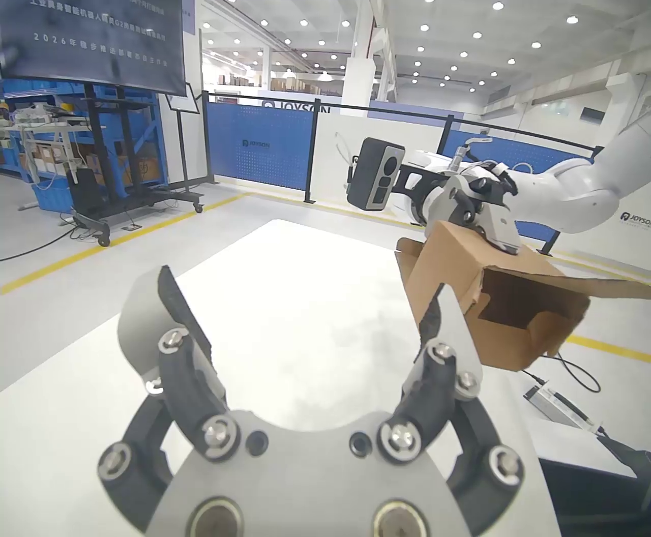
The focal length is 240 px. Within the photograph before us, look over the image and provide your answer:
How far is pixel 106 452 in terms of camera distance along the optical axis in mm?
62

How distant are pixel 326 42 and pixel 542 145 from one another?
443.0 cm

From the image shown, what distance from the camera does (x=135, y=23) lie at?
1.516 metres

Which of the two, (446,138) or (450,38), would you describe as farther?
(450,38)

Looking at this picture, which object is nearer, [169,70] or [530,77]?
[169,70]

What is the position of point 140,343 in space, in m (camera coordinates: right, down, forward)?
(-0.057, 0.024, 0.080)

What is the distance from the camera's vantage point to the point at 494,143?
232.1 cm

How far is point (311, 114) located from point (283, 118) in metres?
0.350

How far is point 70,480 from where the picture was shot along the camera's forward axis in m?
0.184

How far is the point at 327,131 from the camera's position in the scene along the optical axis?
2.784 meters

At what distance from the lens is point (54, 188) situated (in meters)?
1.889

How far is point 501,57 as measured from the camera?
4368 millimetres

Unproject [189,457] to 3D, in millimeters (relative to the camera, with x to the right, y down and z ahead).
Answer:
(-29, 44, 56)

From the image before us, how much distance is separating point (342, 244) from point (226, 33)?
17.993ft

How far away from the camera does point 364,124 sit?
2.633m

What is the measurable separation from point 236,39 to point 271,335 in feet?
19.569

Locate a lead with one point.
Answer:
[599, 389]

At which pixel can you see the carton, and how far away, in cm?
[457, 270], 16.6 cm

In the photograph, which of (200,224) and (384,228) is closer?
(200,224)
